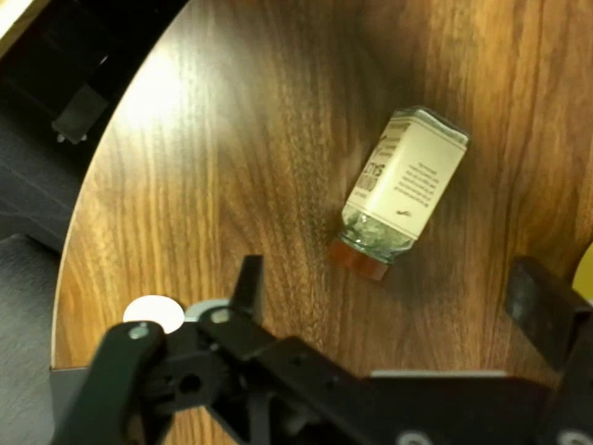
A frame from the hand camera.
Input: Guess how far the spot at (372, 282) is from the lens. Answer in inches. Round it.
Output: 13 inches.
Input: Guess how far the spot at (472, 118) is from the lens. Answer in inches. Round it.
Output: 13 inches.
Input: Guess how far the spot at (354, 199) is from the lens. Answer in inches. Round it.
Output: 12 inches.
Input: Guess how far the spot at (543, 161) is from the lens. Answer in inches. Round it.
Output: 13 inches.
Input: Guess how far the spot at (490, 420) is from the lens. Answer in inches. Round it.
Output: 3 inches.
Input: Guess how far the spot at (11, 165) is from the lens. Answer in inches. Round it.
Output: 48 inches.
